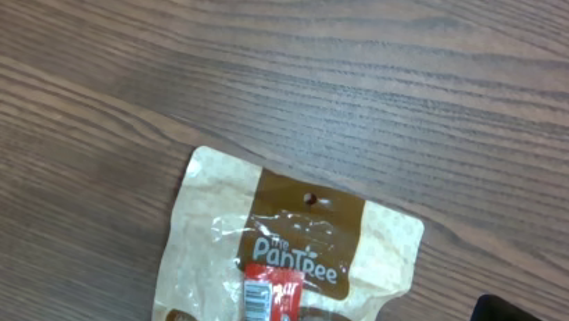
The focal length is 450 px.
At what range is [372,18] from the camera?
0.973 ft

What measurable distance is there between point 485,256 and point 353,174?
102 millimetres

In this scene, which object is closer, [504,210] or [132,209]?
[132,209]

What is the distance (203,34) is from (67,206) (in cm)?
14.0

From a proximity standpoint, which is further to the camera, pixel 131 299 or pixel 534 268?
pixel 534 268

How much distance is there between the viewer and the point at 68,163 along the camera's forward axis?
272mm

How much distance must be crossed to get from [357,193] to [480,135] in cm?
8.8

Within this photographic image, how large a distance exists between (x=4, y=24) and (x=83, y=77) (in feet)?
0.20

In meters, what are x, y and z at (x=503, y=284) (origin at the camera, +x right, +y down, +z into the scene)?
(0.141, 0.081, 0.313)

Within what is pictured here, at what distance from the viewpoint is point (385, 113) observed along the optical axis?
0.30 meters

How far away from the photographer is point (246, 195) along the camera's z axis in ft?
0.92

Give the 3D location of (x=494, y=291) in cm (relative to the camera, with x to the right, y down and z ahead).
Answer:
(13.5, 8.5, 31.3)

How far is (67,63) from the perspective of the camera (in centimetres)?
27.0

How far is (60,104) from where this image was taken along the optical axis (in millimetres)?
270

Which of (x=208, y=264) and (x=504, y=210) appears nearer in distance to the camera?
(x=208, y=264)

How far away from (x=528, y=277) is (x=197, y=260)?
21.6 centimetres

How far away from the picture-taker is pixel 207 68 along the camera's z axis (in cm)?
28.3

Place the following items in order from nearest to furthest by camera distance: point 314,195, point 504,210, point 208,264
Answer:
1. point 208,264
2. point 314,195
3. point 504,210

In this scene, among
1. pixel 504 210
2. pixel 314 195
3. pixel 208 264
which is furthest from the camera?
pixel 504 210

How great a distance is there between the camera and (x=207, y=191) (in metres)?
0.28

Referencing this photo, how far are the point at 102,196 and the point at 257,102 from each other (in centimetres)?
11.6

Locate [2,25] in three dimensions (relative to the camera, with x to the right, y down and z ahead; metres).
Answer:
(-0.178, -0.086, 0.264)

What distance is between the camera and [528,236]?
315 millimetres
